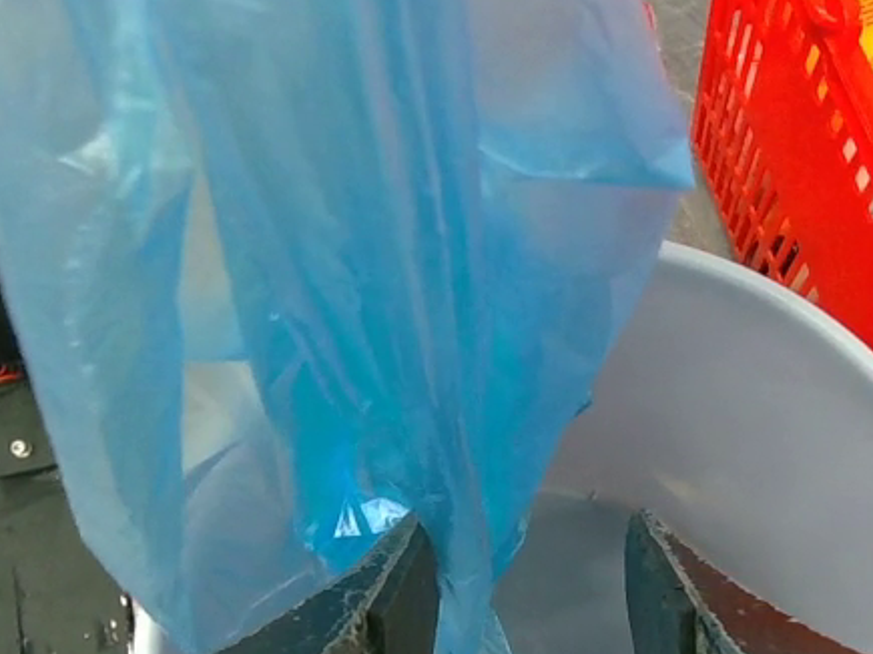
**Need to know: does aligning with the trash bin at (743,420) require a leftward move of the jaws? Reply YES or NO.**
NO

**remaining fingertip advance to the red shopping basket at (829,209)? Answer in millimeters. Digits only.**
249

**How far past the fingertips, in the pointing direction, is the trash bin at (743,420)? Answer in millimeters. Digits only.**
118

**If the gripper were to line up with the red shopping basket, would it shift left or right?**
right

